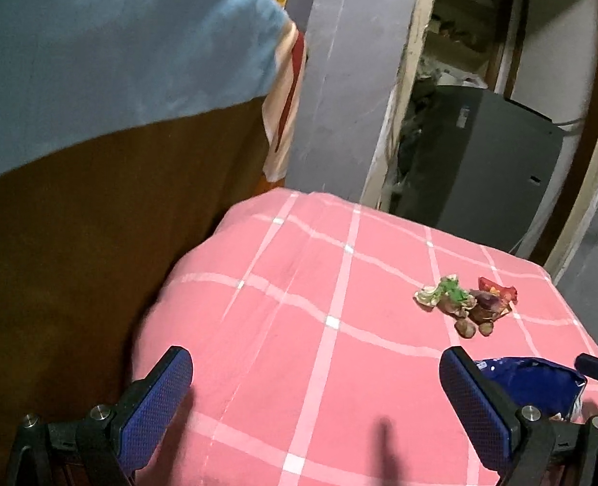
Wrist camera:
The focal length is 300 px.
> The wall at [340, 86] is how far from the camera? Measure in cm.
Around 59.2 centimetres.
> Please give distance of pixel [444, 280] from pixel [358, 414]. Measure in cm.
About 16.6 centimetres, straight-line.
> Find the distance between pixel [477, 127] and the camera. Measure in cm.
87.4 centimetres, roughly.
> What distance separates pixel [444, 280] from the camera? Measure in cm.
The camera is 25.3 centimetres from pixel [444, 280].
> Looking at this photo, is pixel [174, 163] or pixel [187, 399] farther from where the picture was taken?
Pixel [174, 163] lies farther out.
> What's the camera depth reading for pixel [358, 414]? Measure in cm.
Somewhere near 14.0 centimetres.
